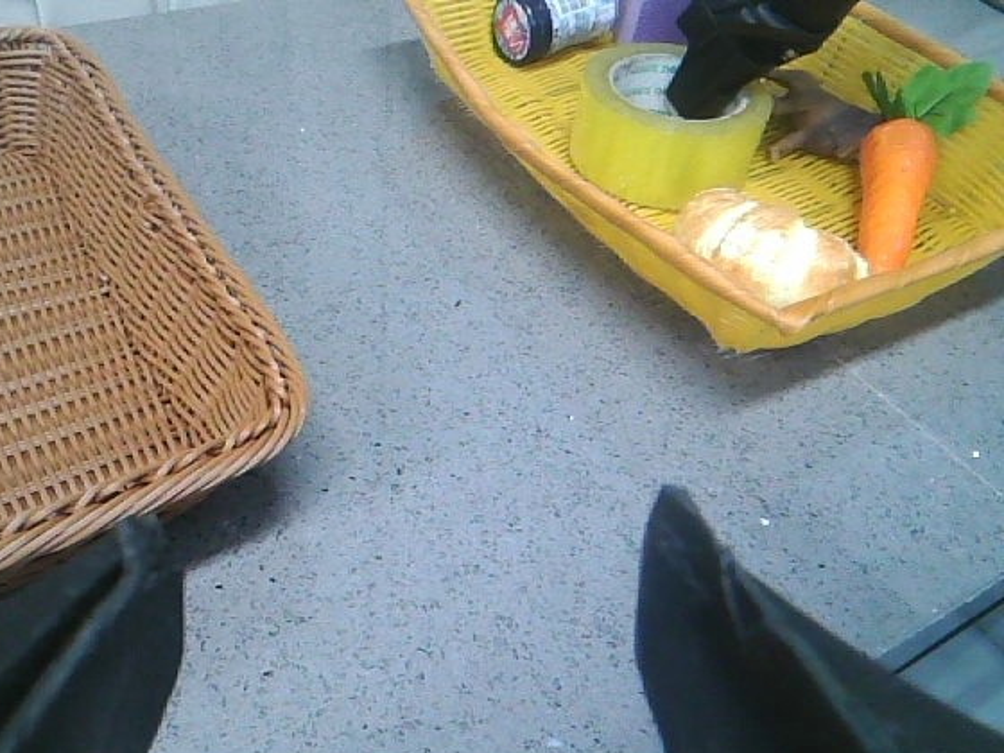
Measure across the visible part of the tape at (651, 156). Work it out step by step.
True span: about 10.2 cm
Opposite edges: (581, 97), (750, 157)
Apparent span = sqrt((750 - 581)^2 + (157 - 97)^2) = 179 px
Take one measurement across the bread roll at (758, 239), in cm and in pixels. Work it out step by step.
True span: about 8.0 cm
Opposite edges: (696, 198), (832, 288)
Apparent span = sqrt((832 - 696)^2 + (288 - 198)^2) = 163 px
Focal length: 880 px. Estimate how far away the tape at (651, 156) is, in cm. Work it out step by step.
Depth = focal length * true span / apparent span = 880 * 10.2 / 179 = 50.1 cm
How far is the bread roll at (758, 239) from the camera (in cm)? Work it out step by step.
Depth = focal length * true span / apparent span = 880 * 8.0 / 163 = 43.2 cm
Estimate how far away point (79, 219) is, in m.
0.451
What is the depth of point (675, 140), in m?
0.483
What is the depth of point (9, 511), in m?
0.338
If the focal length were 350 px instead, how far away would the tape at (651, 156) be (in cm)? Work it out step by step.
Depth = focal length * true span / apparent span = 350 * 10.2 / 179 = 19.9 cm
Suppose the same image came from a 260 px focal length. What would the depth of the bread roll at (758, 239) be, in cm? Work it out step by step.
Depth = focal length * true span / apparent span = 260 * 8.0 / 163 = 12.8 cm
